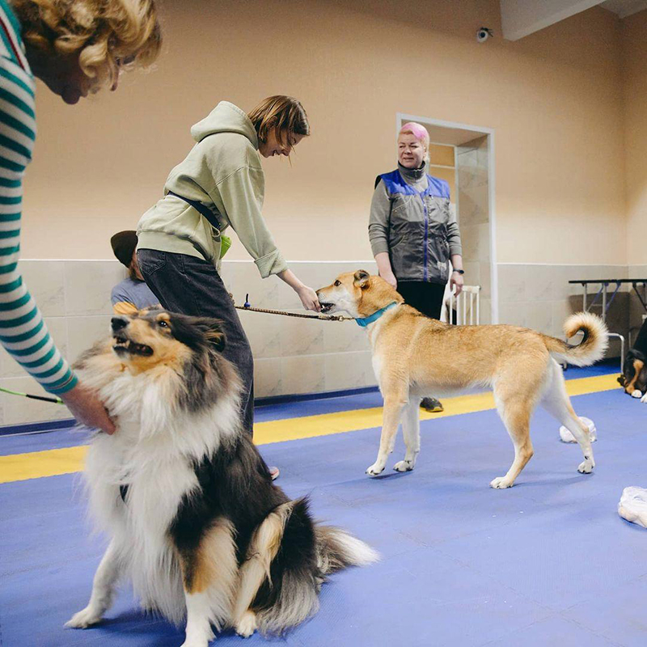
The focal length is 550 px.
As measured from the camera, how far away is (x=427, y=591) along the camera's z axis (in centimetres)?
159

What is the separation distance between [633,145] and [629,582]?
22.7ft

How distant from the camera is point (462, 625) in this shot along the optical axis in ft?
4.59

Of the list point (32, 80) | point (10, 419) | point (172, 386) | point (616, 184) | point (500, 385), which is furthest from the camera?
point (616, 184)

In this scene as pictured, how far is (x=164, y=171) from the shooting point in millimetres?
4277

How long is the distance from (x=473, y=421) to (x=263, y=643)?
8.78ft

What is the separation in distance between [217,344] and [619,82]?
7.55m

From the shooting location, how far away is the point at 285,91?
15.6 ft

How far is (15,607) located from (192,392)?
886 millimetres

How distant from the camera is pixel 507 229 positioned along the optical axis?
19.9 feet

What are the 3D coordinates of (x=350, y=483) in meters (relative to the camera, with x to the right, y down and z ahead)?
(0.13, 0.75, 2.61)

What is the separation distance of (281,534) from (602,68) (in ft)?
24.5

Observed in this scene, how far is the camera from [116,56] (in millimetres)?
845

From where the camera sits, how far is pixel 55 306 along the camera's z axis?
386 cm

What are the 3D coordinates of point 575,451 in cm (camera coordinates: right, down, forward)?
(138, 70, 303)

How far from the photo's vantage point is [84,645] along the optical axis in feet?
4.47

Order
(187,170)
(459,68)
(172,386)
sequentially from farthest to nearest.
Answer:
(459,68), (187,170), (172,386)

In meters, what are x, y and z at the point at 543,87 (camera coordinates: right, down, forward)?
(2.51, -2.68, 6.30)

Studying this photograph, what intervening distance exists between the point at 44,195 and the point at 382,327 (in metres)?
2.63

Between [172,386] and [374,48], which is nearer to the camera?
[172,386]

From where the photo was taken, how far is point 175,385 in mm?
1291

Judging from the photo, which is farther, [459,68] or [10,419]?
[459,68]
